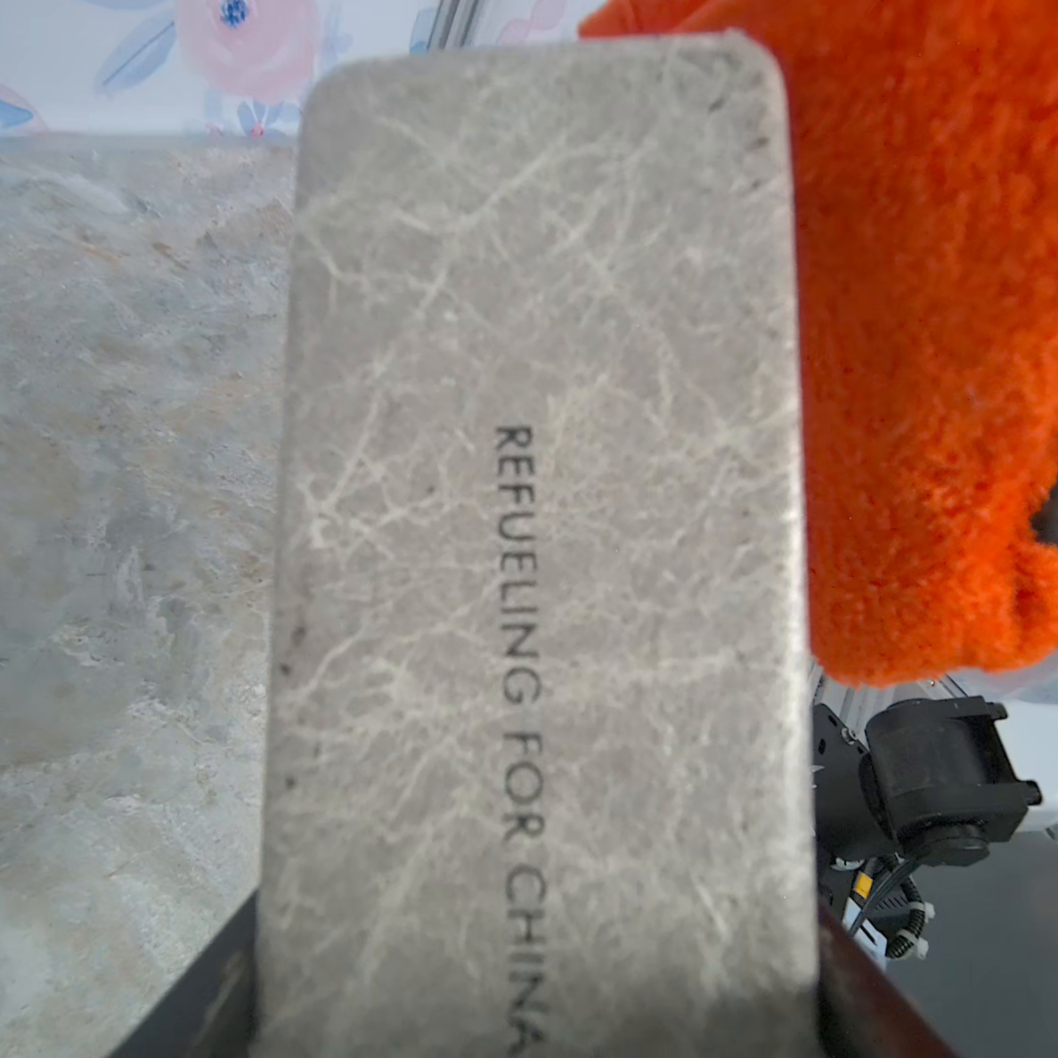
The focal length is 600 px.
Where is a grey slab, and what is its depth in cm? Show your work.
Pixel: (535, 882)
Edge pixels: (279, 548), (802, 546)
Size in the image = sqrt((802 - 279)^2 + (548 - 546)^2) = 523 px
Real size ≈ 6.0 cm
Depth = focal length * real size / size in the image = 600 * 6.0 / 523 = 6.9 cm
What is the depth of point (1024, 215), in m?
0.081
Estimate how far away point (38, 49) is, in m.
0.438
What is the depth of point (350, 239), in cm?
7.3
